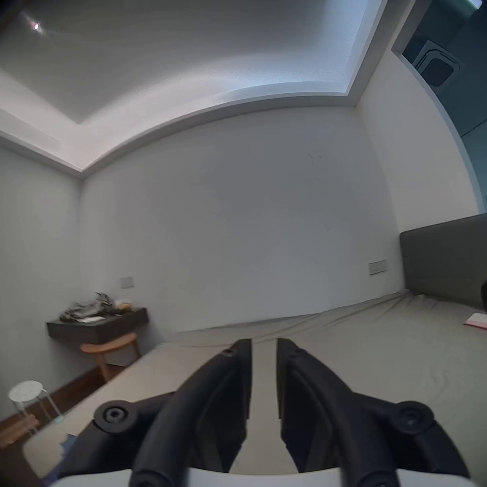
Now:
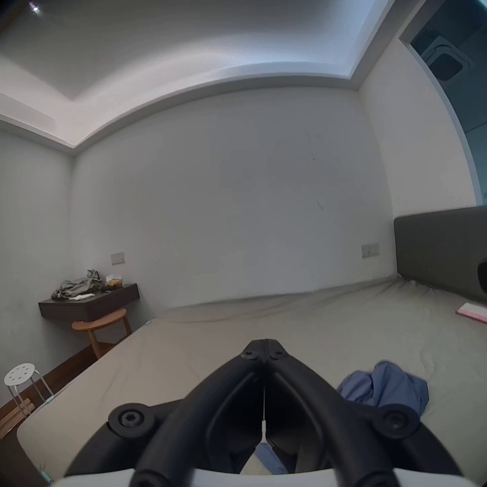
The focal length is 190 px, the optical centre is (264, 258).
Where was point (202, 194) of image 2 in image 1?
[209, 219]
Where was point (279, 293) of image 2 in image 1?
[289, 315]
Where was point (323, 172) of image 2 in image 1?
[327, 193]
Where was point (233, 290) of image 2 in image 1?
[243, 314]
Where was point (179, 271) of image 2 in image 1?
[188, 295]
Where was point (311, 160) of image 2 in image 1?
[314, 182]
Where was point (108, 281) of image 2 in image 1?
[118, 304]
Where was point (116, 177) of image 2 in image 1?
[124, 201]
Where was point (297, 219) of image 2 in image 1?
[304, 241]
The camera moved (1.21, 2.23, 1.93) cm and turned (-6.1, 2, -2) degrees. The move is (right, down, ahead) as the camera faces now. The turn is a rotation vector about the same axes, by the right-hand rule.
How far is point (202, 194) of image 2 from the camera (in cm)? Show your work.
In image 1: (209, 219)
Lens distortion: small
Without the rotation = (209, 219) rotated by (6.1, -2, 2) degrees = (202, 195)
Disparity in y = 195 - 194 = 1 px, too small to triangulate
Depth by eye ~ 138.5 cm
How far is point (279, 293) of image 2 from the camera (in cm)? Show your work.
In image 1: (289, 315)
Lens distortion: small
Without the rotation = (289, 315) rotated by (6.1, -2, 2) degrees = (280, 294)
Disparity in x = 280 - 279 = 1 px, too small to triangulate
Depth by eye ~ 145.2 cm
